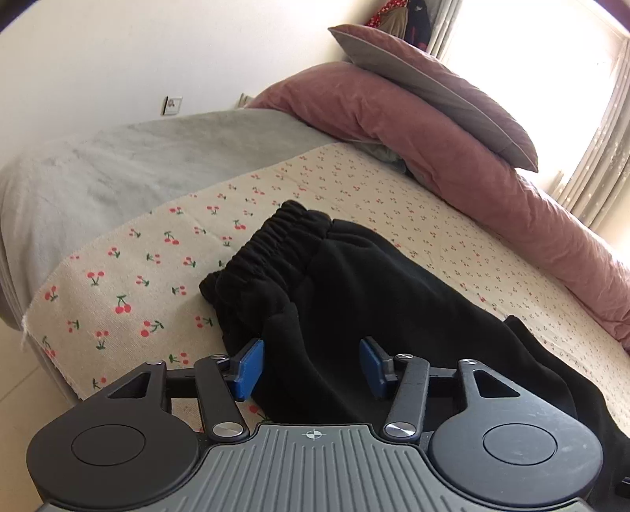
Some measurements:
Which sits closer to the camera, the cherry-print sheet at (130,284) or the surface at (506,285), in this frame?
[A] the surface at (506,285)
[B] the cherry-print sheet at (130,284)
[B] the cherry-print sheet at (130,284)

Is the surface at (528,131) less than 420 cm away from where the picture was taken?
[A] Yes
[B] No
[A] Yes

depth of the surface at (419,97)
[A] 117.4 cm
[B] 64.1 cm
[B] 64.1 cm

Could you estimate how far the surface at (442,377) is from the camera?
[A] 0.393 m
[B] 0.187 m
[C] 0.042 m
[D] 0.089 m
[D] 0.089 m

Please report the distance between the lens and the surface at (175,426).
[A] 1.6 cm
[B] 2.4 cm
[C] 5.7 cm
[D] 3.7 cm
[C] 5.7 cm

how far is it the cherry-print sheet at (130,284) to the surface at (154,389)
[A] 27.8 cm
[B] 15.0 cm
[B] 15.0 cm

